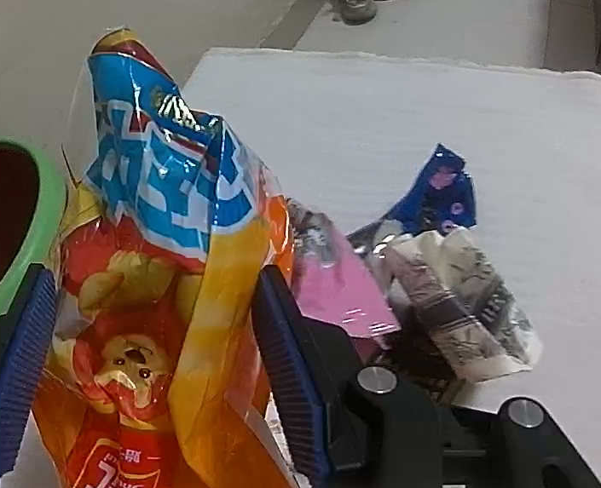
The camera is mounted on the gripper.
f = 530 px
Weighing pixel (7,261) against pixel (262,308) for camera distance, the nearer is pixel (262,308).
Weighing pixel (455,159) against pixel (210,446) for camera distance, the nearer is pixel (210,446).
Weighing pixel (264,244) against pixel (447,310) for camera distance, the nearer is pixel (264,244).
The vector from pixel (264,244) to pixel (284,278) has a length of 0.009 metres.
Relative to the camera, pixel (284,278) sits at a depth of 0.117 metres.
